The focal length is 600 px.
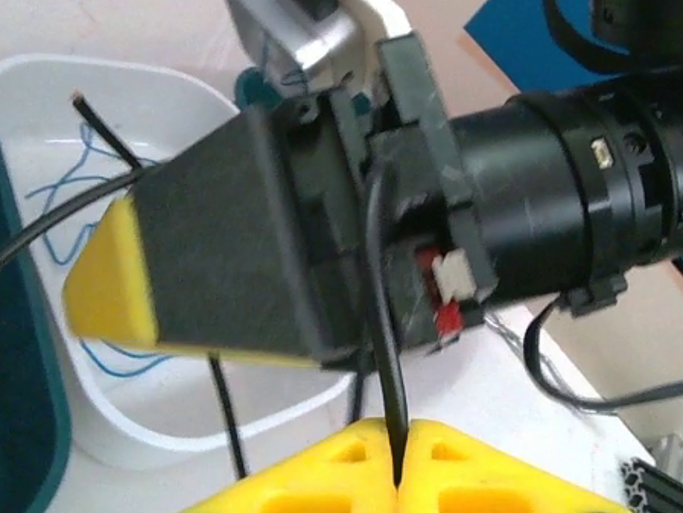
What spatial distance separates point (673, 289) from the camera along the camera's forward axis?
0.60m

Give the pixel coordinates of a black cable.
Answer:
(387, 325)

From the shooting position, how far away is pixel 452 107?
2.181ft

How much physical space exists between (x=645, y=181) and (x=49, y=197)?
0.34 metres

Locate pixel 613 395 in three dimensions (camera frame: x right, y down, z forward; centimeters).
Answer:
(31.4, 16.0, 67.1)

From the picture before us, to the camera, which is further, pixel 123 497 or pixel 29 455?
pixel 123 497

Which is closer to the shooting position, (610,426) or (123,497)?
(123,497)

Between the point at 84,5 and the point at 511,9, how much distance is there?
0.40 m

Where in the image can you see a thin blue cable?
[54,187]

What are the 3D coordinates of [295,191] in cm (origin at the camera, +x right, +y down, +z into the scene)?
(-1.0, -1.5, 13.9)

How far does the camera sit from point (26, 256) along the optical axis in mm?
271

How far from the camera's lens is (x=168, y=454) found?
0.28 metres

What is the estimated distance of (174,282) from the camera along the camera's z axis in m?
0.13

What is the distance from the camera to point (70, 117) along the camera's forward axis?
1.274 feet

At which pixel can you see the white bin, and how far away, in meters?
(177, 96), 0.415 meters

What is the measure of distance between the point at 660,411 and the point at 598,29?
0.63 meters

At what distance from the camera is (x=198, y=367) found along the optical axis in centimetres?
36.3

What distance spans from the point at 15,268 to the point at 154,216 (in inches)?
6.66

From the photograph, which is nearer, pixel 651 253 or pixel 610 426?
pixel 651 253

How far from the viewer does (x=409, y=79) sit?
124 mm
